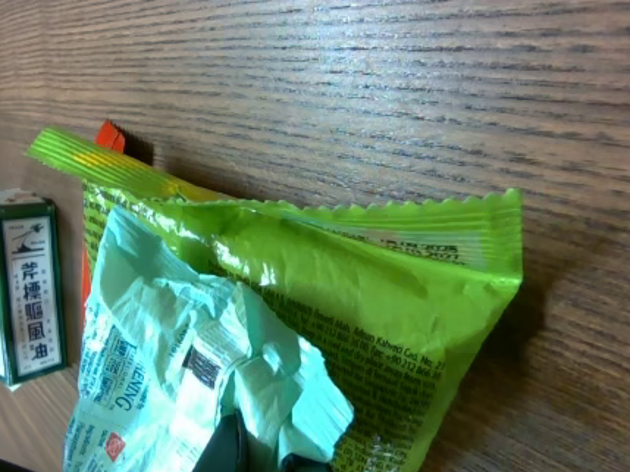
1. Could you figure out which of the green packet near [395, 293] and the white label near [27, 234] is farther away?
the white label
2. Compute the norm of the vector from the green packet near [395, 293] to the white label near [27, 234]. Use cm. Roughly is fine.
roughly 21 centimeters
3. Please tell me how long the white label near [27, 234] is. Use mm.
roughly 82 millimeters
